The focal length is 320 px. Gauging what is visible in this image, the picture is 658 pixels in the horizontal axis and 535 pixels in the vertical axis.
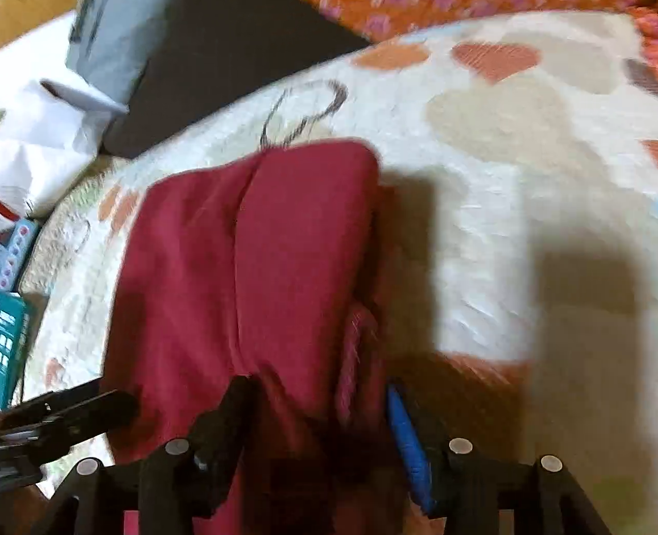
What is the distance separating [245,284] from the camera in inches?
5.38

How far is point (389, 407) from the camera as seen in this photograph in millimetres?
103

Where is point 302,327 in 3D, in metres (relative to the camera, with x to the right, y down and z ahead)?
(-0.010, 0.022, 0.113)

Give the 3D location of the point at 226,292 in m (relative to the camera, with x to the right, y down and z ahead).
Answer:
(-0.048, 0.011, 0.143)

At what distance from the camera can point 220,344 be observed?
134 mm

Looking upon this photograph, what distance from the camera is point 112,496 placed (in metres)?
0.051

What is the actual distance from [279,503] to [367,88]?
1.052 ft

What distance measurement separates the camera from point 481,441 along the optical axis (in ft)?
0.369

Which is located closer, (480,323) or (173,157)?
(480,323)

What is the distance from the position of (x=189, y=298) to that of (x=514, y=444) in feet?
0.556

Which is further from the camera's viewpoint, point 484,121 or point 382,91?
point 382,91

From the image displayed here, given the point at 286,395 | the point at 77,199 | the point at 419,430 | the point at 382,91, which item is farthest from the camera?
the point at 77,199

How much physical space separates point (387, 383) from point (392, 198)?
0.404 ft

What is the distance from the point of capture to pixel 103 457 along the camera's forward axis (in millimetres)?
214

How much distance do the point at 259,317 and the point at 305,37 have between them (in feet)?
1.396

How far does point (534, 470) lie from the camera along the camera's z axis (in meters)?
0.059

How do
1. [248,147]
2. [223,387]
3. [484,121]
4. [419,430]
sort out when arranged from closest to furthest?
[419,430], [223,387], [484,121], [248,147]

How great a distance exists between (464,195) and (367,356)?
122 millimetres

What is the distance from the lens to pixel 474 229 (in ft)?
0.543

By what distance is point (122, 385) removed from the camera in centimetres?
16.2

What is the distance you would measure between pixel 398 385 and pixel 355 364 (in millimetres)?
18

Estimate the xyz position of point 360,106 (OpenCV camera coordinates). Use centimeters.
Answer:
(2.9, -14.7, 26.3)

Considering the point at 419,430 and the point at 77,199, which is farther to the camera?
the point at 77,199
